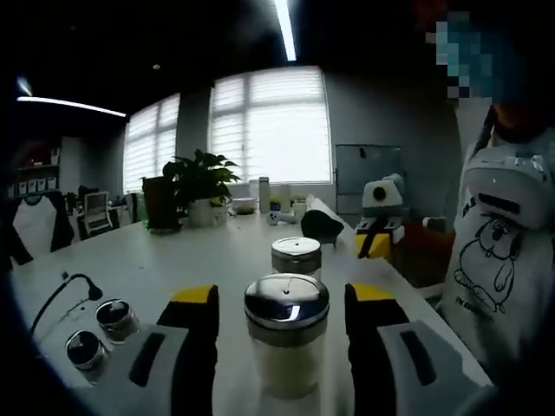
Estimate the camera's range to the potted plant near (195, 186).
~78.2 centimetres
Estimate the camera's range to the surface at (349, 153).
~200.0 centimetres
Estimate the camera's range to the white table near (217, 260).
~44.6 centimetres
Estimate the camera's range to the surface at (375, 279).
~31.4 centimetres
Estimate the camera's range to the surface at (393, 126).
~198.8 centimetres
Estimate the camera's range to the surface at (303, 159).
~233.8 centimetres
